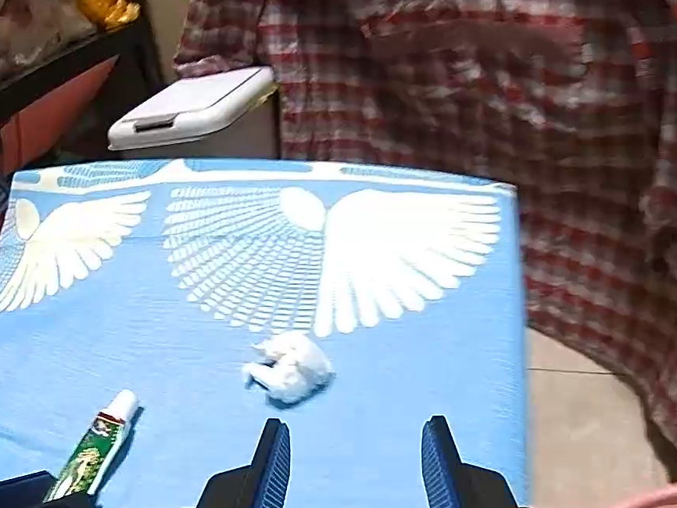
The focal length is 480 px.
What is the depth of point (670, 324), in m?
0.494
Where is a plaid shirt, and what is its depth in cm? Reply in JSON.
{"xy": [573, 3], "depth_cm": 38.6}
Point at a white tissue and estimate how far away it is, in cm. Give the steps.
Pixel: (291, 366)
Edge pixels: (261, 384), (318, 346)
Apparent size = sqrt((318 - 261)**2 + (384 - 346)**2) = 69 px
True size ~ 3.5 cm
Depth = focal length * true size / apparent size = 480 * 3.5 / 69 = 24.3 cm
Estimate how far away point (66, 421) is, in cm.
24.2
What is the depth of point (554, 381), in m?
0.624
